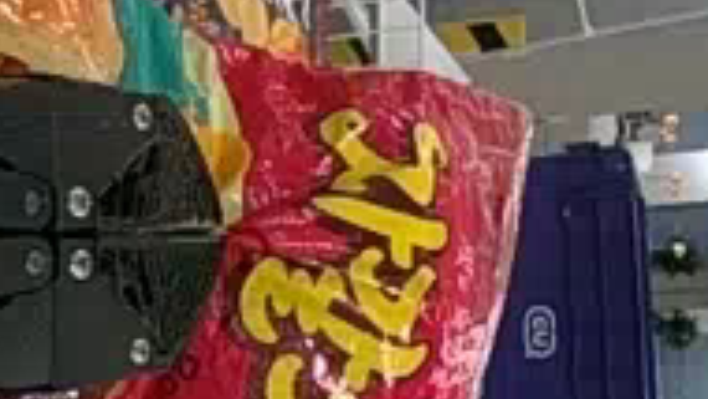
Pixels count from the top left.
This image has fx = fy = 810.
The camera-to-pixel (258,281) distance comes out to 8.6 inches.
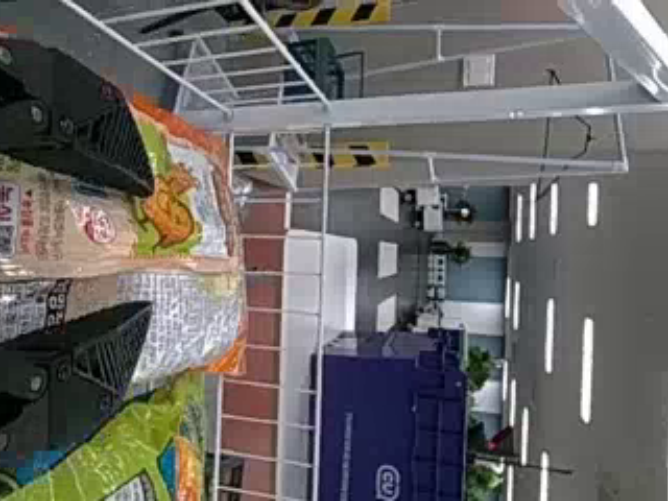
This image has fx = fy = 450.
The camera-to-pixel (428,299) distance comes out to 391.6 inches.
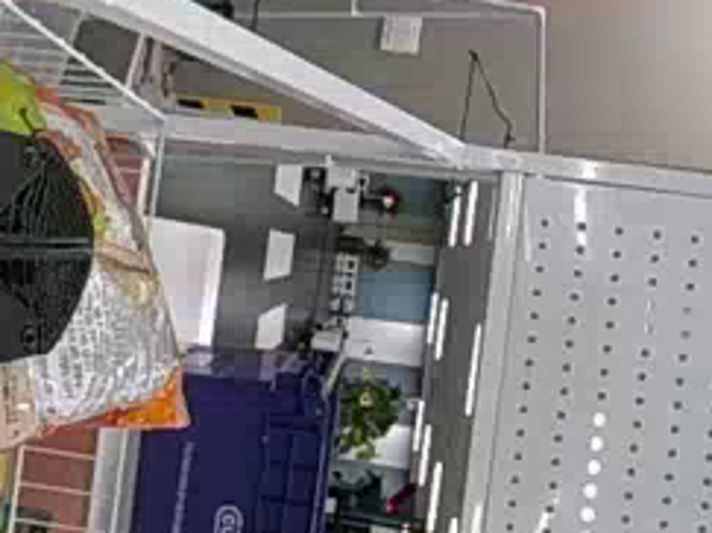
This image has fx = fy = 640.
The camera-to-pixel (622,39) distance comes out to 81.4 inches.
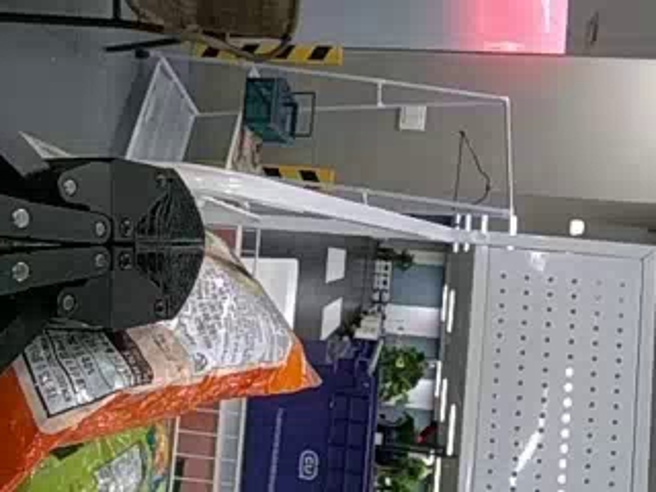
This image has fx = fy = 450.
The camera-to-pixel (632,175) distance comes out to 76.2 inches.
